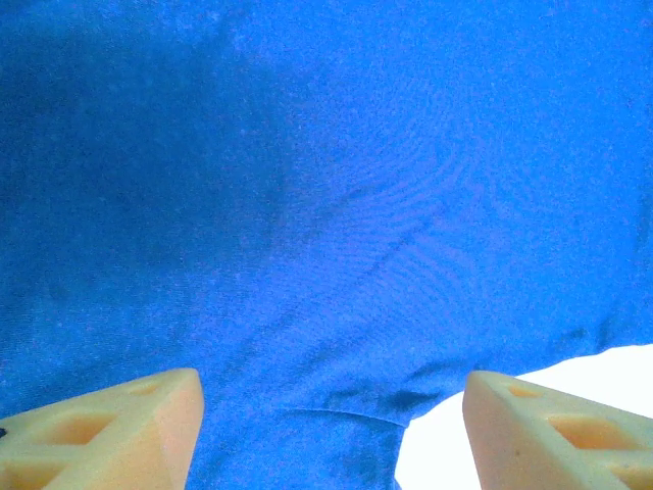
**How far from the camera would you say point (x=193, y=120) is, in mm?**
168 mm.

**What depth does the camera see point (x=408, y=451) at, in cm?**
21.6 cm.

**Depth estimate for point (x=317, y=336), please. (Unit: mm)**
192 mm.

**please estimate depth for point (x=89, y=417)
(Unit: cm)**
7.1 cm.

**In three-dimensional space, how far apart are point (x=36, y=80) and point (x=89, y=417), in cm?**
13.2 cm.

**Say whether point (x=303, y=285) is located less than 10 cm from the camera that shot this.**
No.

